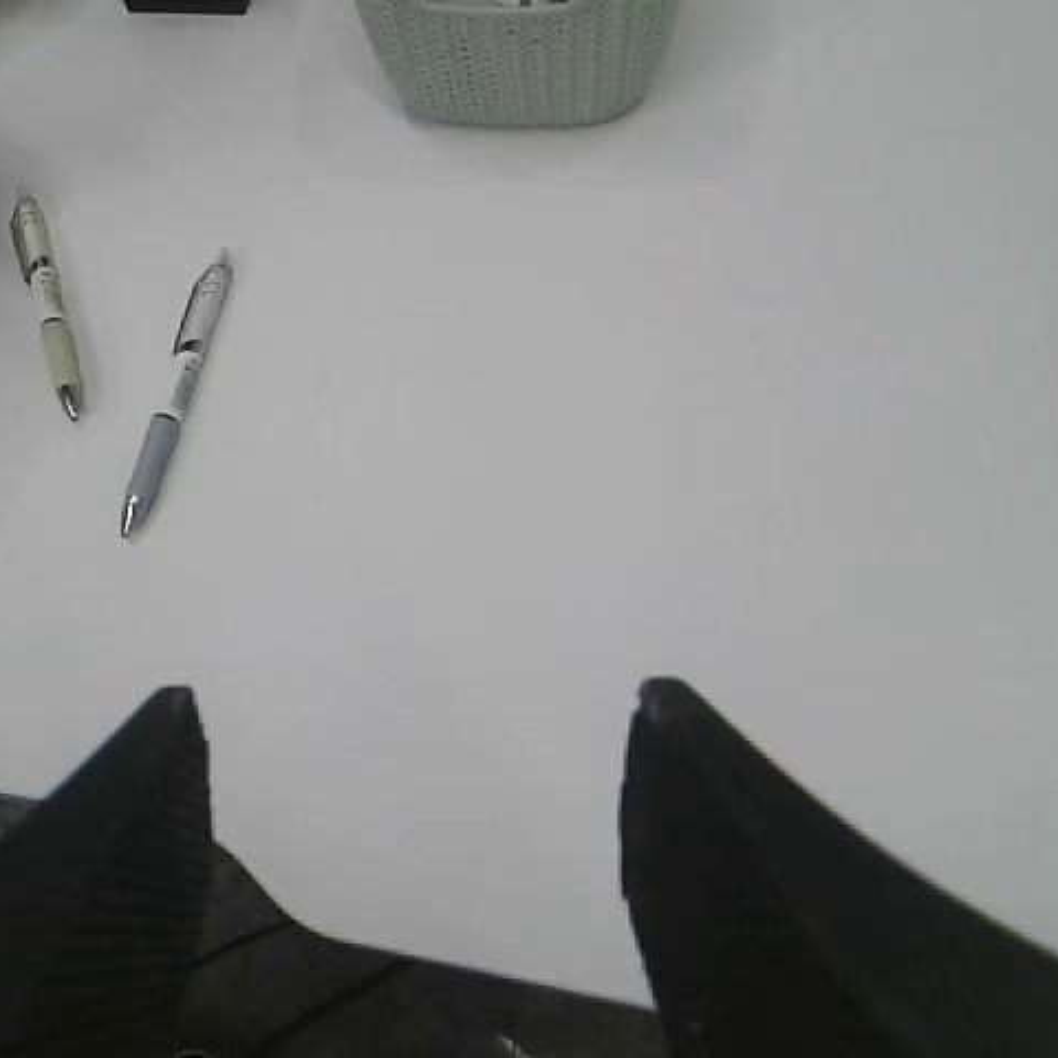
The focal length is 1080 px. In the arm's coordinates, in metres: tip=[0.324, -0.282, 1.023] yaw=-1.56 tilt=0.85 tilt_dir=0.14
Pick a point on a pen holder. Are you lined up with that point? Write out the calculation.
Pen holder: pixel (466, 65)
Spot straight below the gripper: (513, 874)
Offset right in the picture ≈ -0.002 m
Offset up in the picture ≈ 0.340 m
Picture right, in the arm's axes = (cos(yaw), sin(yaw)) = (cos(-1.56), sin(-1.56)) = (0.011, -1.000)
Picture up, in the arm's axes = (-sin(yaw), cos(yaw)) = (1.000, 0.011)
Move = offset right × picture right + offset up × picture up = -0.002 × (0.011, -1.000) + 0.340 × (1.000, 0.011) = (0.340, 0.006) m
New position = tip + move = (0.324, -0.282) + (0.340, 0.006) = (0.664, -0.276) m
Distance to move = √(0.340² + 0.006²) = 0.340 m
Lined up (within 0.02 m)? 0.340 ≥ 0.02, so no
